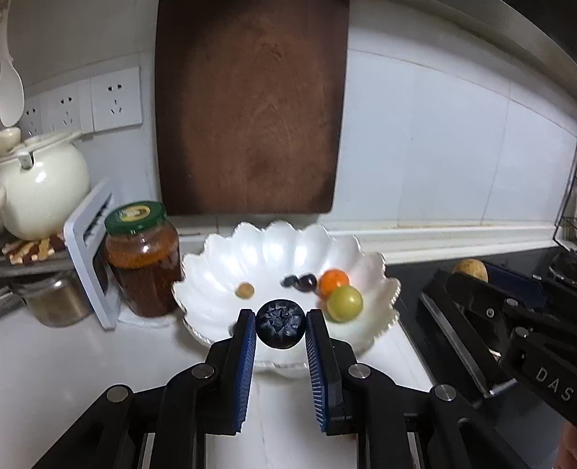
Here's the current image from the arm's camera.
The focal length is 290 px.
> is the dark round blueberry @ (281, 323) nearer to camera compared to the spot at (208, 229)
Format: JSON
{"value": true}
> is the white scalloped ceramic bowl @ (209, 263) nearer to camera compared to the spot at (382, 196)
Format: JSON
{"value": true}
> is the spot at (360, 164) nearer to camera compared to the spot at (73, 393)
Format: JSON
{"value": false}
